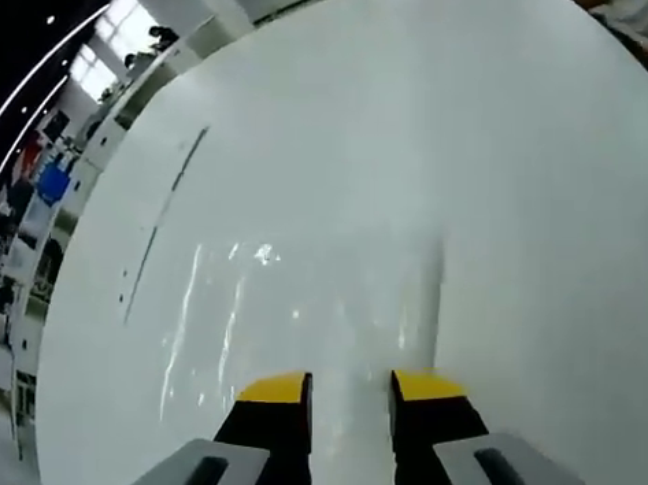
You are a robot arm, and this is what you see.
Is the spot at [332, 436] out past 6cm from the camera? Return a boolean.
True

Tell me the distance between the camera and the spot at [356, 111]. I need it in centimetres.
Close to 24.7cm.

Work out how far the spot at [550, 193] is from the camera's viewpoint. I need it in centimetres.
Maybe 13.7cm.

Less than 5cm between the lens and the spot at [565, 381]? Return a boolean.
False

